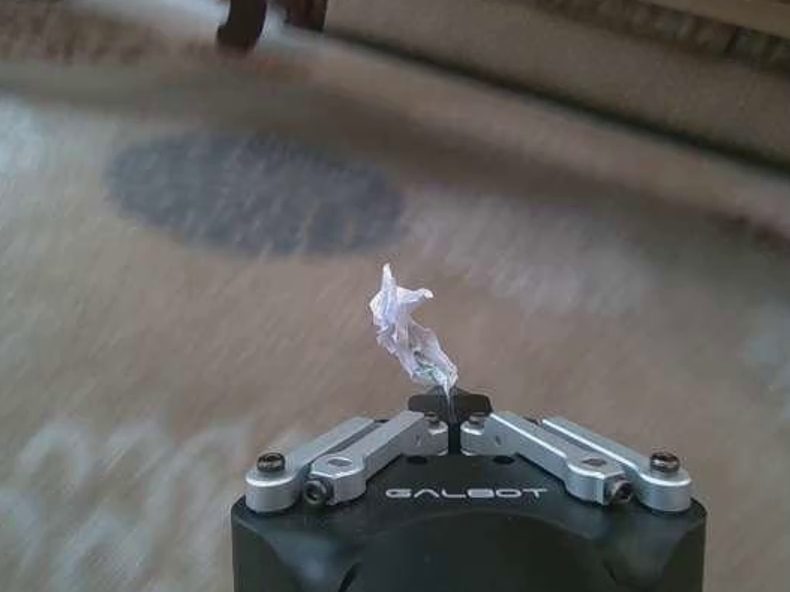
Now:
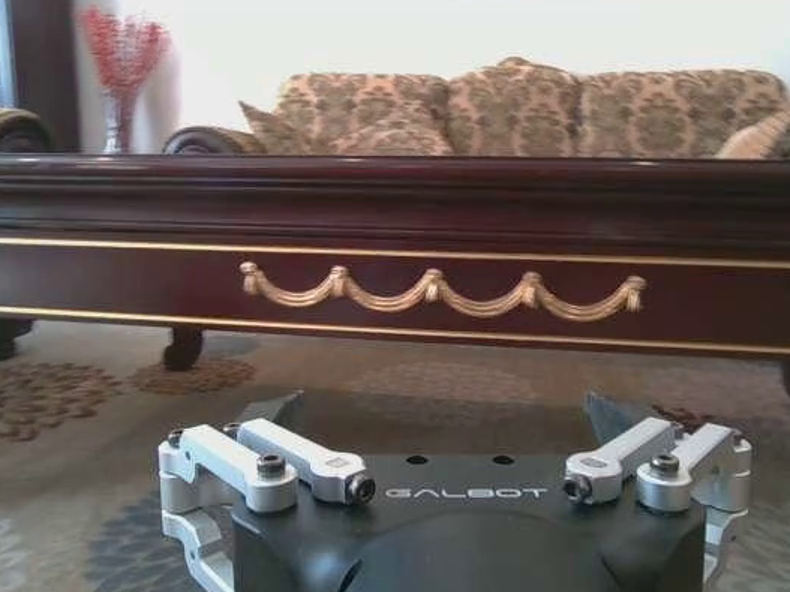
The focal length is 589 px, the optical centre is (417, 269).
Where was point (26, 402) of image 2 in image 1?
[66, 33]
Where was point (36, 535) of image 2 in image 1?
[57, 132]
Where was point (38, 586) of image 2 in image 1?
[51, 170]
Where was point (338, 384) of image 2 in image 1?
[398, 108]
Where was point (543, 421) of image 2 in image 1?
[614, 195]
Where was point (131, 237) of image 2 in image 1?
out of view
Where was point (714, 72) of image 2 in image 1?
out of view
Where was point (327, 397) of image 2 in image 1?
[385, 114]
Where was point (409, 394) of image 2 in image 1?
[474, 136]
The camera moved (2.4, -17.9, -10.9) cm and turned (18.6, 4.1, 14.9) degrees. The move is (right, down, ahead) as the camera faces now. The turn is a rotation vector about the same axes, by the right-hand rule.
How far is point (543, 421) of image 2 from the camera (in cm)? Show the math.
Same point in image 1: (614, 195)
Lens distortion: small
Without the rotation = (614, 195) rotated by (-18.6, -4.1, -14.9) degrees = (568, 343)
Disparity in y = 343 - 421 = -78 px
Pixels from centre = 343 - 269 = 74 px
Depth = (focal length × move down - pixels from centre × move ahead) / disparity = (589 × (-17.9) - 74 × (-10.9)) / (-78) = (-10543.1 - (-806.6)) / (-78) = -9736.5 / (-78) = 124.8 cm
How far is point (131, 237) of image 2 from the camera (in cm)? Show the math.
Same point in image 1: out of view, so can't triangulate
Estimated depth ≈ 71.8 cm
